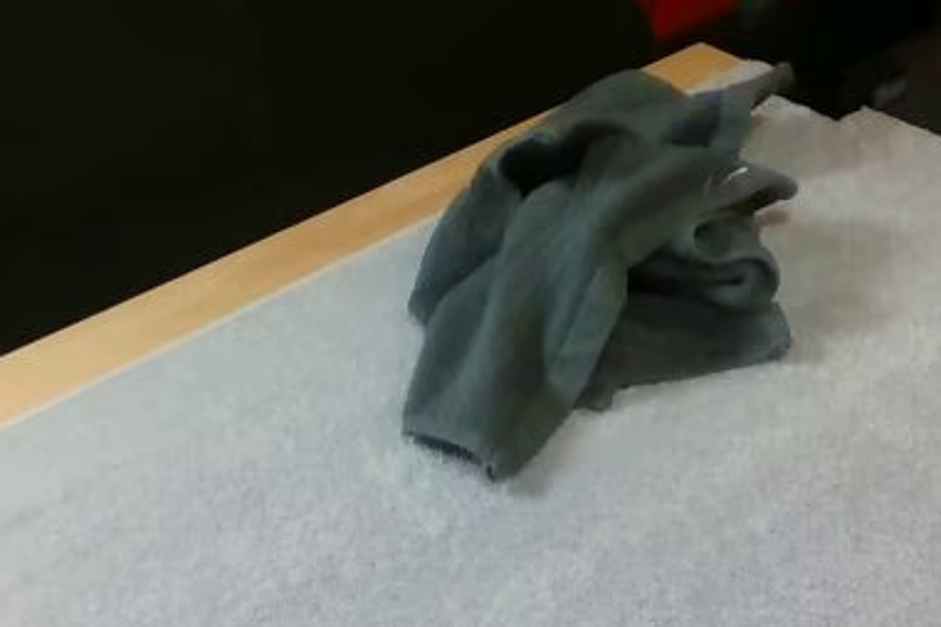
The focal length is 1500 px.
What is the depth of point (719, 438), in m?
0.650
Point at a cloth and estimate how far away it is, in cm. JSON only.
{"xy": [598, 265], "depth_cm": 65.7}
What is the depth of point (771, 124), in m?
0.867
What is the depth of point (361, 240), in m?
0.774
